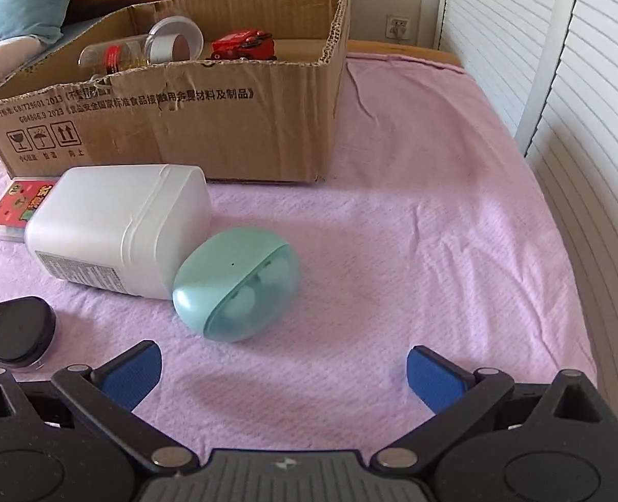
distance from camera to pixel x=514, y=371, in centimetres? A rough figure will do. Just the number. 14
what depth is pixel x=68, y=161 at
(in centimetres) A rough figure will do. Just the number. 21
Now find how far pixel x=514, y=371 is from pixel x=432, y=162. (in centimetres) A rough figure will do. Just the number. 15
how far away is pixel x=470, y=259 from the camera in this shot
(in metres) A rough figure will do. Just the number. 0.19
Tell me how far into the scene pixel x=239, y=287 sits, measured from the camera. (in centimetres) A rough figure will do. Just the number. 15
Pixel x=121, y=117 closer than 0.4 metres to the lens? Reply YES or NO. YES.
